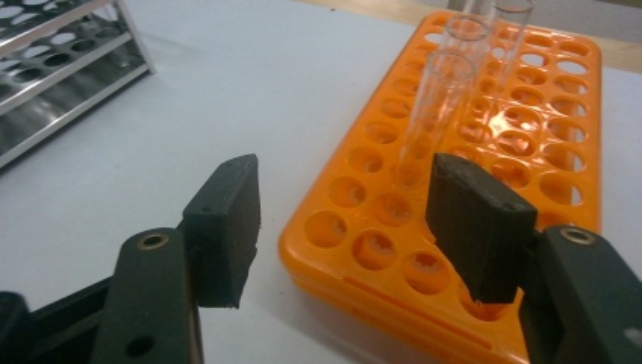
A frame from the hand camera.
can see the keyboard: False.
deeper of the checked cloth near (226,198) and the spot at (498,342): Not visible.
